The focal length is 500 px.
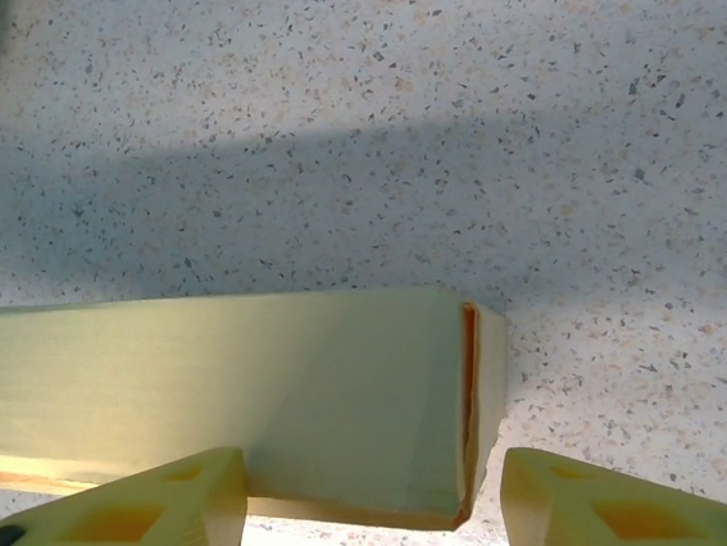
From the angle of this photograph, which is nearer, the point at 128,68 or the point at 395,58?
the point at 395,58

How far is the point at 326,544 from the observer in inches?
8.04

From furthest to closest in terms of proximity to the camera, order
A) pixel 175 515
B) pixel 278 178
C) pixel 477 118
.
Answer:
1. pixel 278 178
2. pixel 477 118
3. pixel 175 515

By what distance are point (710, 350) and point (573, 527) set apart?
140 mm

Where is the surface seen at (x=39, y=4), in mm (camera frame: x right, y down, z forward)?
(-173, -143, 270)

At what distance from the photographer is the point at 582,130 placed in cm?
18.4

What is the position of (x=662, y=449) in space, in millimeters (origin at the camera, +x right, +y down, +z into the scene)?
(103, 61, 170)

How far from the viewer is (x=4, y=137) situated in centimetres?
27.3

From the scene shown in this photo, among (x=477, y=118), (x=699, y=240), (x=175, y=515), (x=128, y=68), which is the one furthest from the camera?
(x=128, y=68)

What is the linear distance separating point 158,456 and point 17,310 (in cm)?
5.6

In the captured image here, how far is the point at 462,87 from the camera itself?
19.9cm

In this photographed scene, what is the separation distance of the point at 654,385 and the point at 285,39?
8.02 inches

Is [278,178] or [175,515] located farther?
[278,178]

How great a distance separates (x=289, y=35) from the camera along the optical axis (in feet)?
0.73

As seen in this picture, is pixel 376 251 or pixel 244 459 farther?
pixel 376 251

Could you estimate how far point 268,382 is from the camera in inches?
3.83

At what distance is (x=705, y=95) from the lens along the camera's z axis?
173mm

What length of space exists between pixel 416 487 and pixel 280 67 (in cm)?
19.5

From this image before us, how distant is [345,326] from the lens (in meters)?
0.10

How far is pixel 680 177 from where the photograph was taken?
174 millimetres

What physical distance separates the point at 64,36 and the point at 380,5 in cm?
17.1

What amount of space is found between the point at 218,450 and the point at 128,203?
192mm

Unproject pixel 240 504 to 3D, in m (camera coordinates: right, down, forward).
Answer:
(-0.022, 0.041, 0.088)
